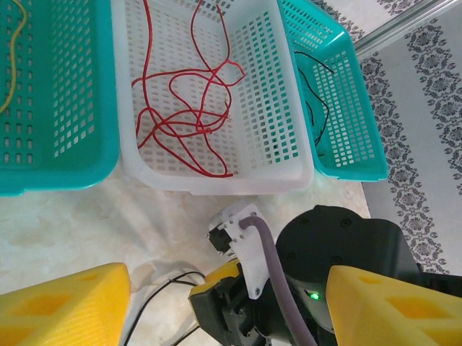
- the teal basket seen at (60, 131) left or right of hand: left
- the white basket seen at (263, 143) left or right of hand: right
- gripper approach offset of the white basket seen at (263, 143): 343 millimetres
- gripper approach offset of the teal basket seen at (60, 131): 190 millimetres
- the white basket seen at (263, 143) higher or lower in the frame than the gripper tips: higher
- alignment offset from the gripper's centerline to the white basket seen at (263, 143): right: 54 millimetres / down: 75 millimetres
